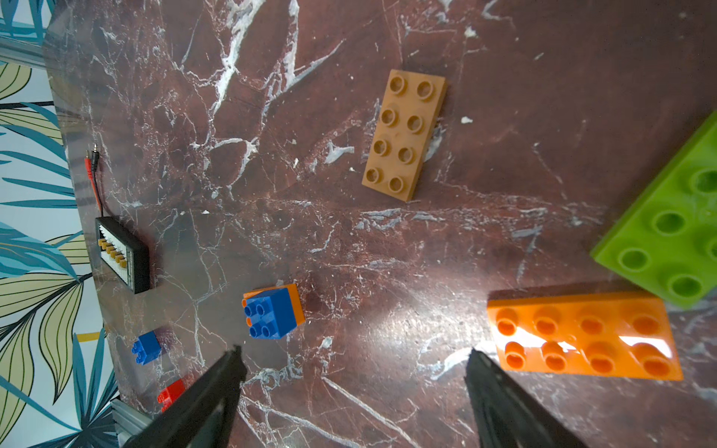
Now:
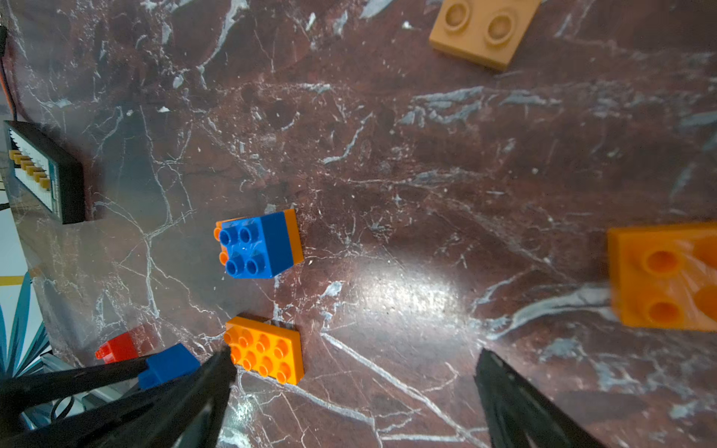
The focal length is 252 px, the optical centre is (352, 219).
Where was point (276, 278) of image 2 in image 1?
[287, 334]
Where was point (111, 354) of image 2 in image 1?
[169, 398]
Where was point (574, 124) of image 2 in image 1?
[455, 233]
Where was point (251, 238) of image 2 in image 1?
[264, 312]
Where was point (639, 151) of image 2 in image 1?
[493, 251]
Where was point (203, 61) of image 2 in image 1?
[230, 182]
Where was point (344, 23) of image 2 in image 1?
[315, 165]
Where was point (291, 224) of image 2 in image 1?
[293, 296]
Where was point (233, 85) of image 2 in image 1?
[251, 199]
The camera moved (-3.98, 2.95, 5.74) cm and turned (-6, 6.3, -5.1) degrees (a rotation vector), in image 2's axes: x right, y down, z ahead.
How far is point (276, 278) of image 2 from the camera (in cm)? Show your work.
Match in image 1: (287, 334)
Lens distortion: small, but non-square pixels can throw off triangulation
Estimated depth ≈ 17.5 cm
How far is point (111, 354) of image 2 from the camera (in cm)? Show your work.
Match in image 1: (169, 398)
Lens distortion: small, but non-square pixels can throw off triangulation
Estimated depth ≈ 28.2 cm
